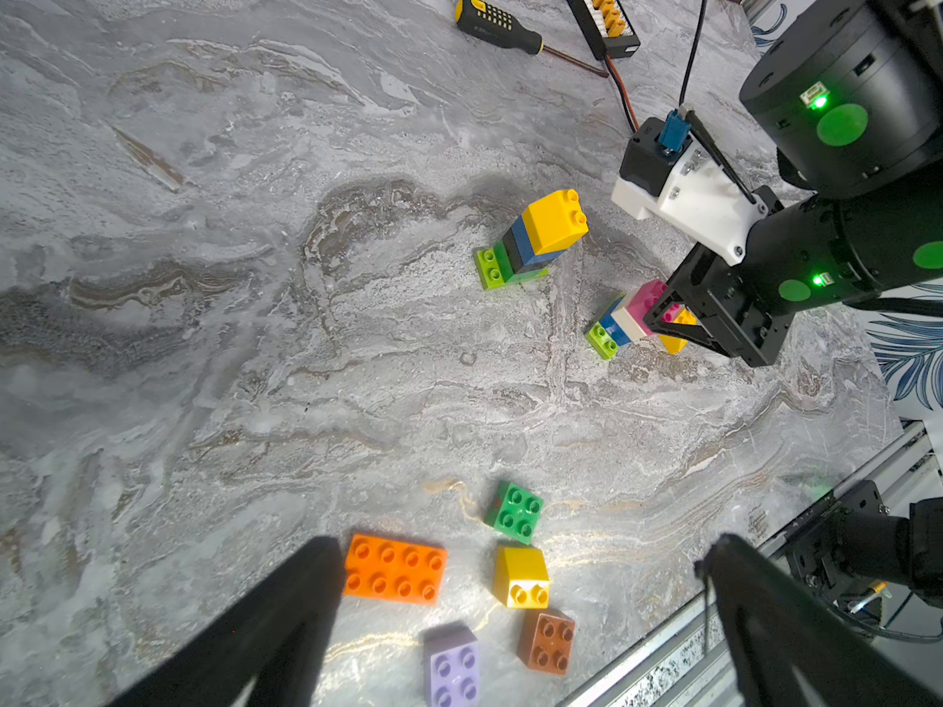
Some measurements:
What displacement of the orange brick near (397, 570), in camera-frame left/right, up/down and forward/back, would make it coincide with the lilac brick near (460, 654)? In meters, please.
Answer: right by 0.041 m; down by 0.049 m; back by 0.002 m
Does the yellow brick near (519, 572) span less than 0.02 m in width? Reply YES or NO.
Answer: NO
